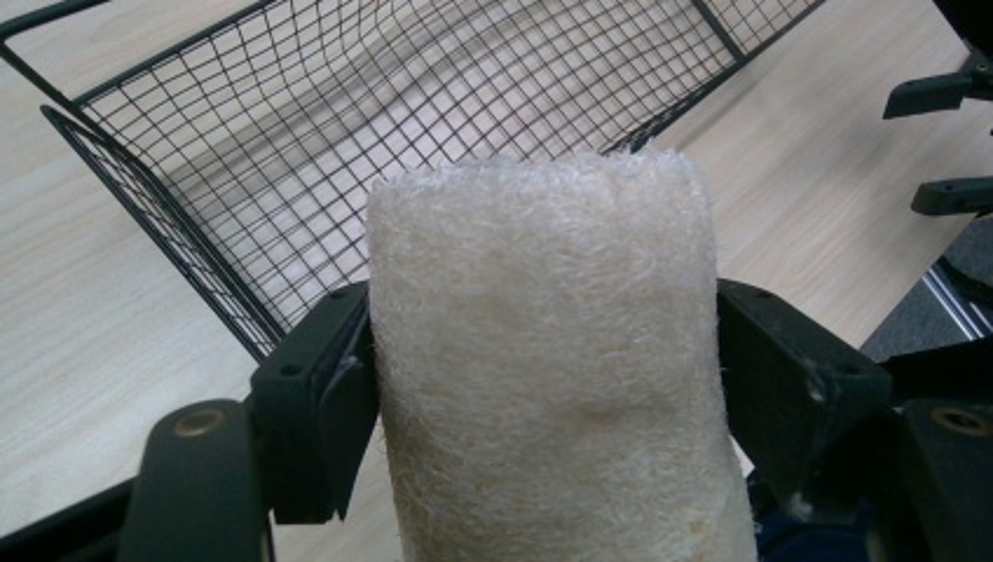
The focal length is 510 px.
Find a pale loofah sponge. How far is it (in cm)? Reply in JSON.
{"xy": [563, 462], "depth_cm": 7.4}
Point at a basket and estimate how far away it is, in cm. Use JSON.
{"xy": [319, 97], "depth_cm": 28.0}
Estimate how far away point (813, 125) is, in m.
0.37
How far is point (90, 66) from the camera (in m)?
0.26
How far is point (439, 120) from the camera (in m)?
0.30
